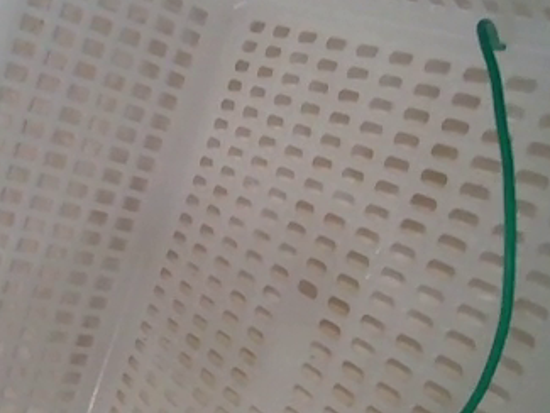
Camera distance of the spot at pixel column 351, row 29? I need it in centimetres. A rough figure will do. Just the number. Answer: 27
Please report the distance between the lens and the spot at pixel column 329, row 396. I need it in centimetres. A rough figure will do. Just the number. Answer: 25
which one closer to camera, the spot at pixel column 427, row 385 or the spot at pixel column 241, row 163? Answer: spot at pixel column 427, row 385
Distance from camera to the spot at pixel column 90, row 337 minus distance to the spot at pixel column 366, row 344: what is it? I need it in centimetres. A rough figure will do. Just the number. Answer: 8
Guess how far the spot at pixel column 193, row 63 is from the lens. I need it in centimetres. A rough figure will do. Just the number. Answer: 31
